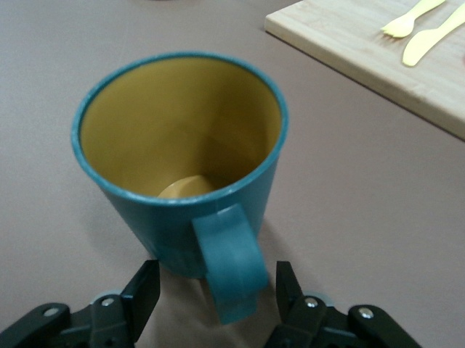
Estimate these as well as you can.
(1) How far is the teal cup at [178, 134] from my fingertips (mm)?
Solution: 90 mm from the fingertips.
